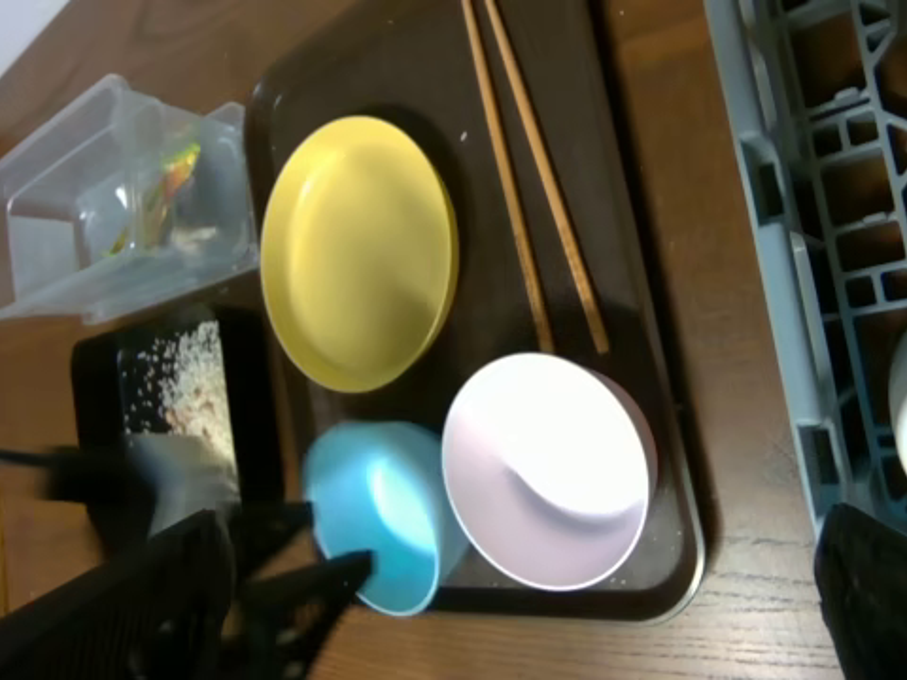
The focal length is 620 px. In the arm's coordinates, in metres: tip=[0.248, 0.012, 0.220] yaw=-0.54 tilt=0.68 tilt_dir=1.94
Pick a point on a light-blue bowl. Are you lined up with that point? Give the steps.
Light-blue bowl: at (373, 465)
Where the gripper would land if lowered vertically: (779, 399)
Offset right in the image ≈ -0.238 m
Offset up in the image ≈ -0.058 m
Image right, in the arm's axes = (cos(yaw), sin(yaw)) = (cos(-0.54), sin(-0.54)) = (0.858, -0.514)
Image up, in the arm's axes = (-sin(yaw), cos(yaw)) = (0.514, 0.858)
Move = offset right · image right + offset up · image up = -0.238 · (0.858, -0.514) + (-0.058) · (0.514, 0.858) = (-0.234, 0.073) m
Goal = tip + move = (0.248, 0.012) + (-0.234, 0.073) = (0.014, 0.085) m
Distance to move = √((-0.234)² + 0.073²) = 0.245 m
Lined up (within 0.02 m)? 0.245 ≥ 0.02, so no
